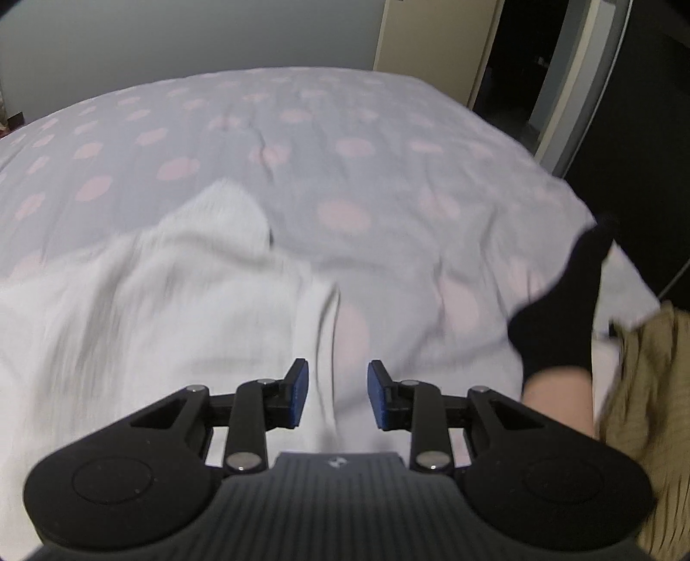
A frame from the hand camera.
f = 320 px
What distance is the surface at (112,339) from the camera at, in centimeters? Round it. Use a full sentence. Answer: Relative to the camera, the surface at (112,339) sits at a depth of 24 centimeters.
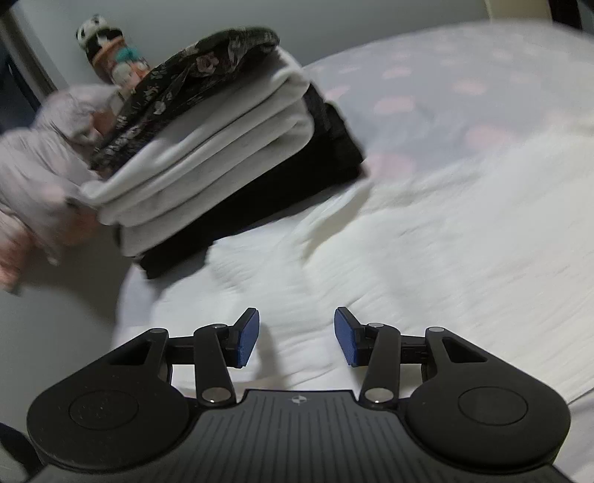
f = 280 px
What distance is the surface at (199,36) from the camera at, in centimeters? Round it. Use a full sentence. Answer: Relative to the camera, the surface at (199,36) sits at a depth of 125 centimeters.
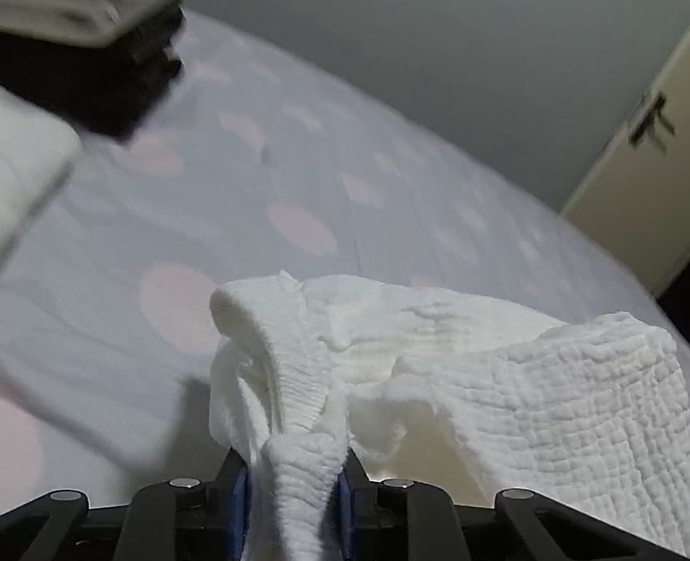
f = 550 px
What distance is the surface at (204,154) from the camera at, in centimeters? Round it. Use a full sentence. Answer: Relative to the camera, the surface at (204,154) sits at a depth of 50 centimeters.
